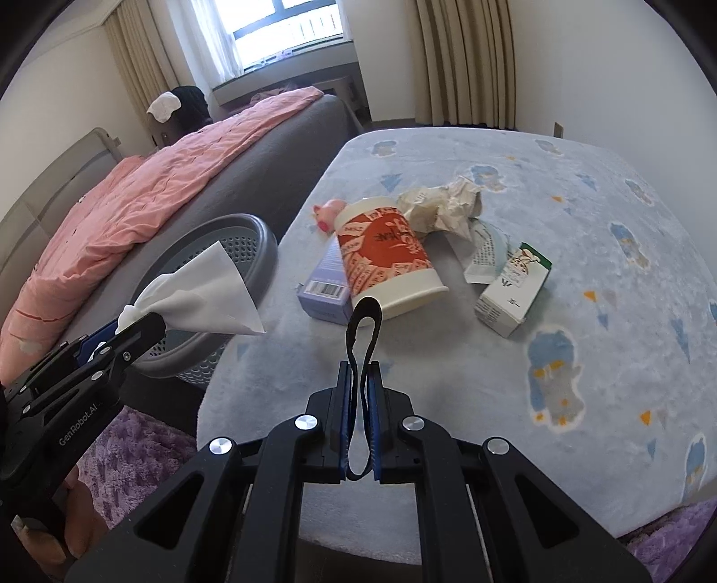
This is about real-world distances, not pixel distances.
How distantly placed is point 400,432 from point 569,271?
25.9 cm

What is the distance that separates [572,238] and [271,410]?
0.357m

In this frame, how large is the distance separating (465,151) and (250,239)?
15.32 inches

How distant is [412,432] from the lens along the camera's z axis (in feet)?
0.226

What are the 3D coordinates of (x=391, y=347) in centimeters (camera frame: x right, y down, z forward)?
(2.5, 3.7, 21.5)

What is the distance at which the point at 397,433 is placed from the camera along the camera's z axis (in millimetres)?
72

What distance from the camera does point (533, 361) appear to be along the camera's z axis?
0.179 m

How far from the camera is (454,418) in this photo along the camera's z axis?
0.170 m

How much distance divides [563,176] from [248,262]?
550 mm

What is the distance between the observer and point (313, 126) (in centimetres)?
78.3

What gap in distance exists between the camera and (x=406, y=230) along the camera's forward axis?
0.186m

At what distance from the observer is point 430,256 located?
0.267 meters

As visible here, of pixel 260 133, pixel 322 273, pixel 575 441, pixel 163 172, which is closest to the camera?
pixel 575 441

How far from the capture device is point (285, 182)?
67.3cm

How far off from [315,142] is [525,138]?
642 mm

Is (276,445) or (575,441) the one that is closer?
(276,445)

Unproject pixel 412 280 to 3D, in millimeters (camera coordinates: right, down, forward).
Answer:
(33, -12, 168)

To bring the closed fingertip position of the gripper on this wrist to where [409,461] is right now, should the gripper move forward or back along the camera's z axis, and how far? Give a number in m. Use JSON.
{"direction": "back", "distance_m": 0.066}

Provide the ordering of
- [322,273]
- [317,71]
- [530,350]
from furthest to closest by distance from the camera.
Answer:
[317,71], [322,273], [530,350]

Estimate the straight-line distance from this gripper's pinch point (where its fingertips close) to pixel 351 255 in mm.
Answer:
88

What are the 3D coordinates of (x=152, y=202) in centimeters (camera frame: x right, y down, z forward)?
(-48.3, -22.8, 47.6)

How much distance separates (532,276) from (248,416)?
25.8 centimetres

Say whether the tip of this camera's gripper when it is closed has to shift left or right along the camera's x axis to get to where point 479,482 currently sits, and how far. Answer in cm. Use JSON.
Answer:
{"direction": "right", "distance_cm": 3.1}

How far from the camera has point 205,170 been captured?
0.528 metres

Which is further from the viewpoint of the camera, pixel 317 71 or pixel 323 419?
pixel 317 71

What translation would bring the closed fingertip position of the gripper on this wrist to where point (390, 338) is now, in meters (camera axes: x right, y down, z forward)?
(0.023, -0.005, 0.090)
